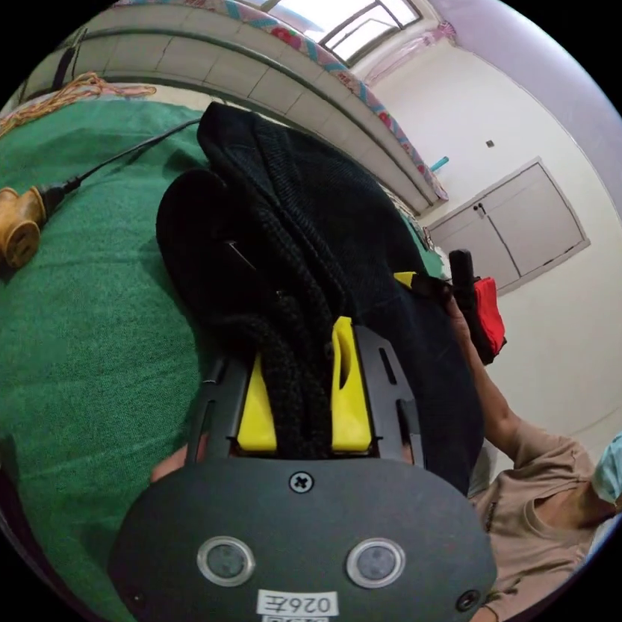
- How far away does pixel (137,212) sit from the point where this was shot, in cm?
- approx. 15.1 centimetres
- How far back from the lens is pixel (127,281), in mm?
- approx. 127 millimetres
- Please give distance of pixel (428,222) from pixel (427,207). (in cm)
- approx. 21.6 centimetres
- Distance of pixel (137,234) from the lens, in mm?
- approx. 144 millimetres
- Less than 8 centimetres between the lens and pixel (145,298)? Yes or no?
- no
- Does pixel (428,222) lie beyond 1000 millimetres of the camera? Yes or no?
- yes
